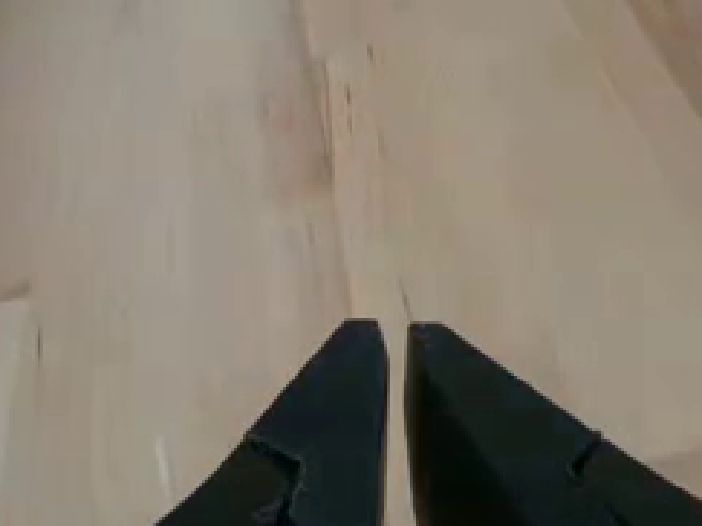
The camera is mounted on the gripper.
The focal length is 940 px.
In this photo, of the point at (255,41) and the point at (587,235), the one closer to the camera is the point at (587,235).
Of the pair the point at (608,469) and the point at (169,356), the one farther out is the point at (169,356).
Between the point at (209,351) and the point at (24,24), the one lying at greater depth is the point at (24,24).
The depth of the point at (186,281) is 11 inches.
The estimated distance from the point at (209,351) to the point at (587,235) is 4 inches.
